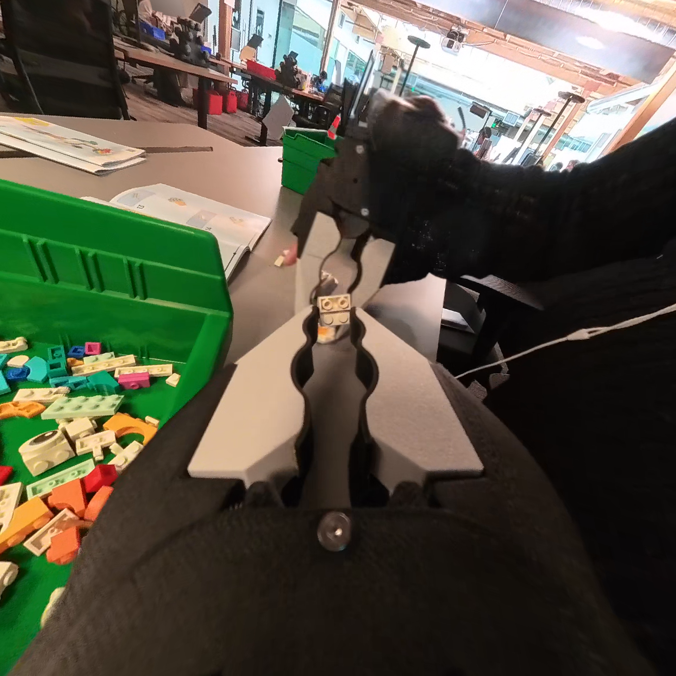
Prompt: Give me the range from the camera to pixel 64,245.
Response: ~16 centimetres

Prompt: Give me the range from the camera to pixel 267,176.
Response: ~63 centimetres

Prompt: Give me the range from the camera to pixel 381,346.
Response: ~10 centimetres

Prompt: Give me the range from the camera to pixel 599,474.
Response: ~16 centimetres

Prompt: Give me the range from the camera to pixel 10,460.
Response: ~14 centimetres

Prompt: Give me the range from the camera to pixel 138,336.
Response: ~19 centimetres

